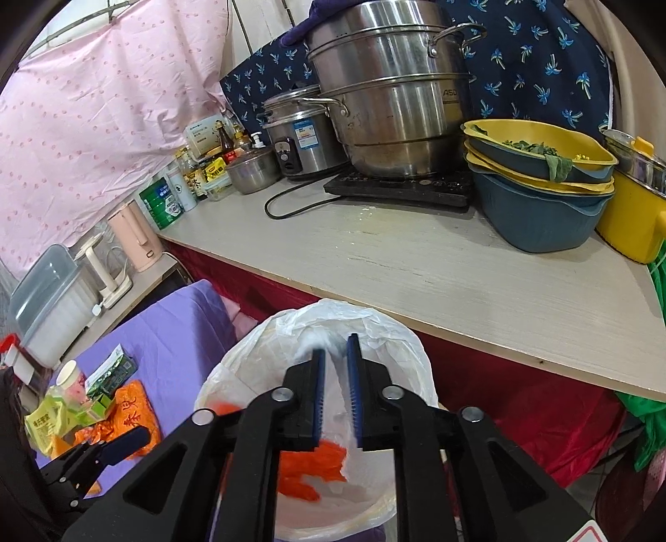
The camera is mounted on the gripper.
The actual distance between the point at 285,202 and the point at 350,315 is close to 0.41 metres.
The range from the camera to the point at 350,315 is 0.27 metres.
The distance between the lens and the point at 403,371 is 0.24 metres.
Judging by eye, the point at 212,294 is 0.52 metres from the camera.
Measured in 3D, the distance from the point at 349,213 to the point at 212,294 is 0.34 metres.
